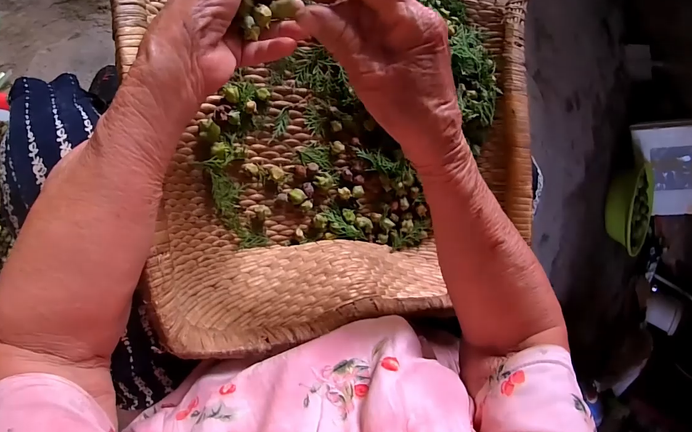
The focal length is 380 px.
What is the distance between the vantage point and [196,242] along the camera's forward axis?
12.73 inches

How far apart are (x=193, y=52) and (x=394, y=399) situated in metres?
0.250

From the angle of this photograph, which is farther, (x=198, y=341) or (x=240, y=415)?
(x=198, y=341)

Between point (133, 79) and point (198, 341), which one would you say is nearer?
point (133, 79)

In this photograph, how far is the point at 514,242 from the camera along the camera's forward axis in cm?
25.7

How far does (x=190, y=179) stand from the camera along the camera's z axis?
1.054ft

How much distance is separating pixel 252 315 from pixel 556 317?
263 millimetres

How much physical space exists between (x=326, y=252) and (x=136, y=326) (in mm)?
202

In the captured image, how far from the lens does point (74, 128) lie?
0.188 meters

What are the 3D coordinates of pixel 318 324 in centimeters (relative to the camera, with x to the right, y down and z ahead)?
(-2.2, 9.1, 31.0)

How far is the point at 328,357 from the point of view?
269 millimetres

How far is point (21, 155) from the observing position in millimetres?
166

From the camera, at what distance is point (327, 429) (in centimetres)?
22.6

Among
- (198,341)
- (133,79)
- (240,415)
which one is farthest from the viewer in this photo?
(198,341)

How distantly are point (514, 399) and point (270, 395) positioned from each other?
170 mm

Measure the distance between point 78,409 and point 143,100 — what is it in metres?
0.176

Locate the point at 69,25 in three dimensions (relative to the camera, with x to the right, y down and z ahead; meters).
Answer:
(-0.473, -0.360, 0.483)

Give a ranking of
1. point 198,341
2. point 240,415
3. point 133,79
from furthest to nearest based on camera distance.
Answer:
point 198,341 > point 240,415 > point 133,79

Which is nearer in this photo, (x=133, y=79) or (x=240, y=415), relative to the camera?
(x=133, y=79)

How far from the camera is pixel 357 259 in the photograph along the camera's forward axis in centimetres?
38.1

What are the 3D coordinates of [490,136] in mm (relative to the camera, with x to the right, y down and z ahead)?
(175, -94, 421)

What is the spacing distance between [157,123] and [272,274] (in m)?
0.217

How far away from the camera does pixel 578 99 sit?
1349 mm
